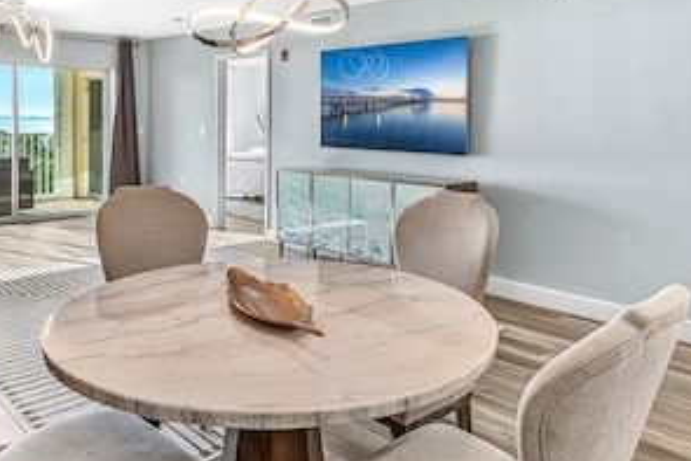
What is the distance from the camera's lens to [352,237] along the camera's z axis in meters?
5.38

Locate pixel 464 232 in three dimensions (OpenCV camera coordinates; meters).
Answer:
(0.47, -0.01, 2.68)

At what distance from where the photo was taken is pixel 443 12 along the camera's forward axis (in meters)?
4.95

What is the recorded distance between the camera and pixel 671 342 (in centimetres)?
124

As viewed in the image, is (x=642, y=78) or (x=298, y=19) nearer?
(x=298, y=19)

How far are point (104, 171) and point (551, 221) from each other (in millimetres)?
5880

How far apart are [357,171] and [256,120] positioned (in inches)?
168

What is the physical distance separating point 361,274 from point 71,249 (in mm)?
4500

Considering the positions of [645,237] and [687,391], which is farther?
[645,237]

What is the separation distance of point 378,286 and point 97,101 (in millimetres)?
6979

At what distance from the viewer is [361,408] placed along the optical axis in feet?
4.58

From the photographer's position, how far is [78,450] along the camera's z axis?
5.42 ft

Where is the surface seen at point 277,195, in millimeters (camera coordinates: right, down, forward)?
(-648, -356, 6133)

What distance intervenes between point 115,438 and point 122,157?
7002 millimetres

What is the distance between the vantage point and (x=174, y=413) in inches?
53.7

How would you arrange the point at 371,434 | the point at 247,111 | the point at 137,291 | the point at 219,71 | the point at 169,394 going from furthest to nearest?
the point at 247,111 > the point at 219,71 > the point at 371,434 > the point at 137,291 > the point at 169,394

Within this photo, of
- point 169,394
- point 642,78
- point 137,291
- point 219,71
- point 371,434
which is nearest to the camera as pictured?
point 169,394

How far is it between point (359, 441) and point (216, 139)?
525 centimetres

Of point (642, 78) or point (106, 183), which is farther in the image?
point (106, 183)

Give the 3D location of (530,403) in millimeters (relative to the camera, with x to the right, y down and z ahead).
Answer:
(288, 264, 1119)

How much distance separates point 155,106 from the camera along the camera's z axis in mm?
8227

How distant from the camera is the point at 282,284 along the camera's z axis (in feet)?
7.09

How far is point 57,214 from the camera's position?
25.5 feet
